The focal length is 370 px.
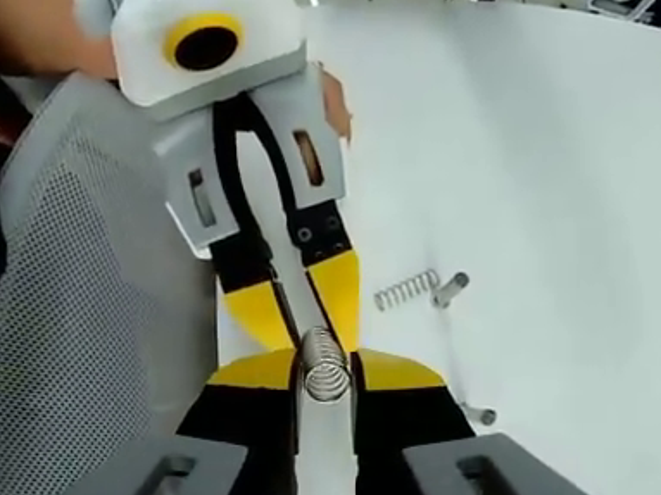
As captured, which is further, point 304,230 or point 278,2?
point 304,230

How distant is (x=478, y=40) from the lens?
419mm

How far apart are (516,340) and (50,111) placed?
0.396m

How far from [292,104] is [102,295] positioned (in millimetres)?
192

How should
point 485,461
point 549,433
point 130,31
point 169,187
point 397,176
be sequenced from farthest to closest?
point 397,176, point 549,433, point 169,187, point 130,31, point 485,461

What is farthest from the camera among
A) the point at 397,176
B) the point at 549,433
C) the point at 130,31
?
the point at 397,176

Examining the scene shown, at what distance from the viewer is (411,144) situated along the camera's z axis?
1.155 ft

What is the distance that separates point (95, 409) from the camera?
0.197 m

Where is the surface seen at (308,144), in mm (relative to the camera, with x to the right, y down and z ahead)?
(-10, -45, 153)

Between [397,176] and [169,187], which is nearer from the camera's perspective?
[169,187]

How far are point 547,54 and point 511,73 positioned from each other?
0.101 meters

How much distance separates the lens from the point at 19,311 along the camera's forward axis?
161mm

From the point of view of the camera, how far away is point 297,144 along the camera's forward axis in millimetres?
153

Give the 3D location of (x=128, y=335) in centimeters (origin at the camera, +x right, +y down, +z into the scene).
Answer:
(-14.9, 7.1, 24.1)

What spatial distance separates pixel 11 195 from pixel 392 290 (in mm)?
288

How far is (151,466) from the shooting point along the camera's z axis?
52 millimetres

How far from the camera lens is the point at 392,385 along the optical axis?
90 mm

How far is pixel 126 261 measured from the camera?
0.251 meters

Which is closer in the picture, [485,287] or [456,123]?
[485,287]

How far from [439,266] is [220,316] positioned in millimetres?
189

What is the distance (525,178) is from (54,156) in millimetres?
412

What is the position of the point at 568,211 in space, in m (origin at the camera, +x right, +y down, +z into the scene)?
(0.245, -0.028, 0.318)

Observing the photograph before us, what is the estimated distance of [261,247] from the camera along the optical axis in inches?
6.11
